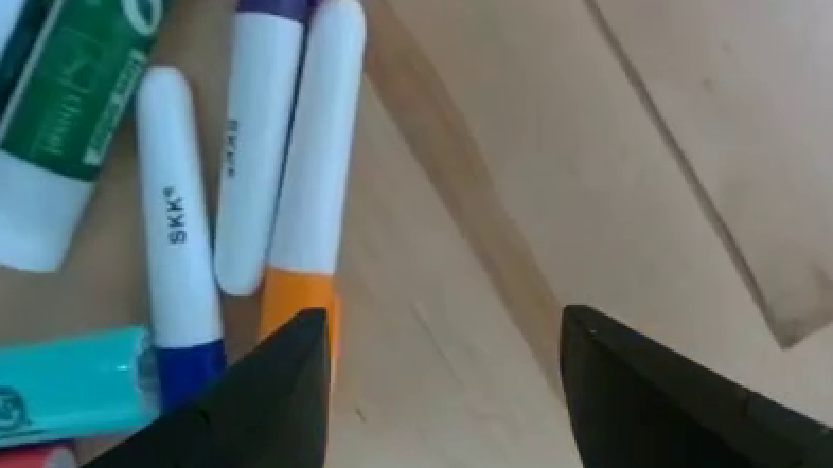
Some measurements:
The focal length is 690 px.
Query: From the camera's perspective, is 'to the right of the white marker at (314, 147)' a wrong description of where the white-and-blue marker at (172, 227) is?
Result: yes
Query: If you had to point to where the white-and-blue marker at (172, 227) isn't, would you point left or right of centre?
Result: right
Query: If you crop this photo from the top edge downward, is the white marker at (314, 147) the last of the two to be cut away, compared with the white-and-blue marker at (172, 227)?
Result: no
